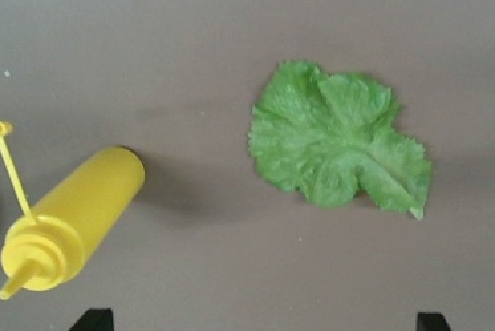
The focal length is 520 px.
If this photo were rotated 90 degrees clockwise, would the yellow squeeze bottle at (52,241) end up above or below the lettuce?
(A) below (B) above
(B) above
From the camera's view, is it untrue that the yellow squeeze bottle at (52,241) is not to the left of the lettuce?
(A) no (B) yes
(B) yes
